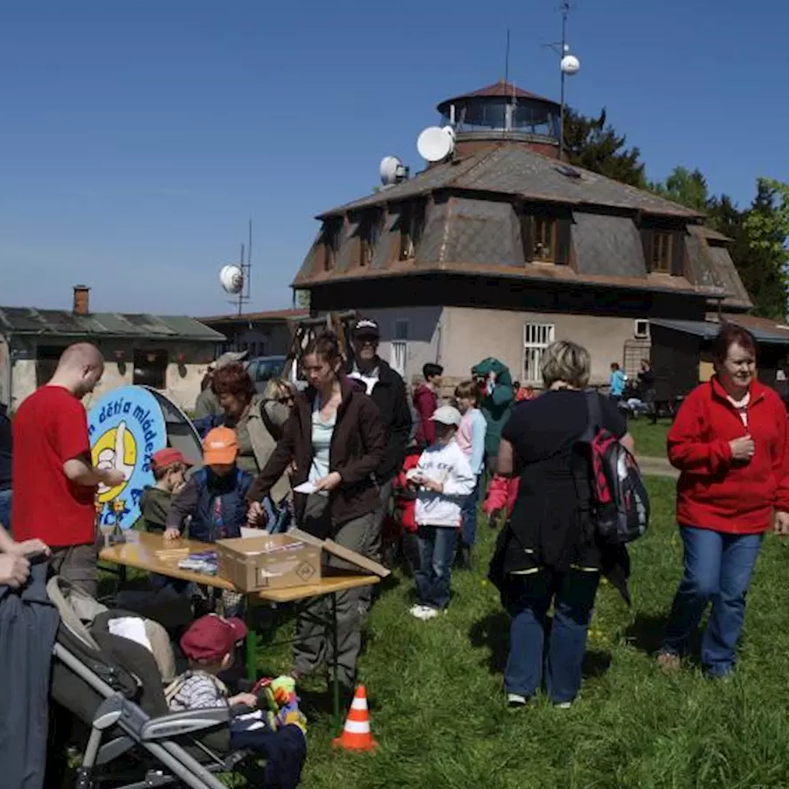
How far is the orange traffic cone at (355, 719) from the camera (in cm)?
556.2
